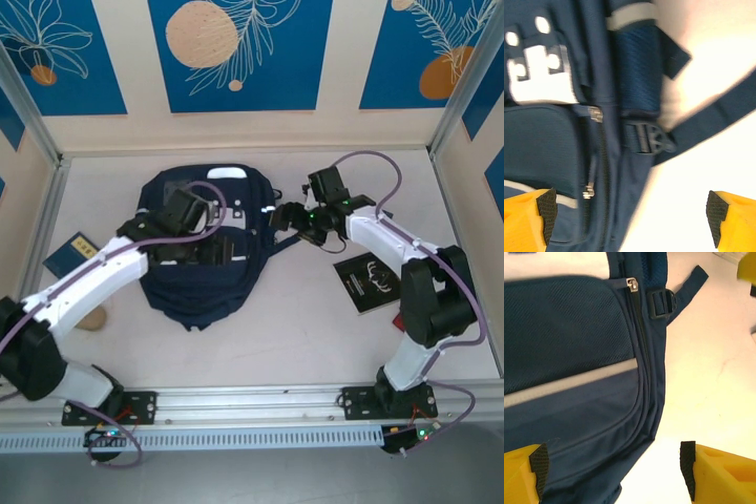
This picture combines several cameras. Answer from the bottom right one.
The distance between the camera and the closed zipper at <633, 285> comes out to 224 millimeters.
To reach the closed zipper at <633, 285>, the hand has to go right.
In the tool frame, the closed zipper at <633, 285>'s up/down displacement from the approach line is 65 millimeters up.
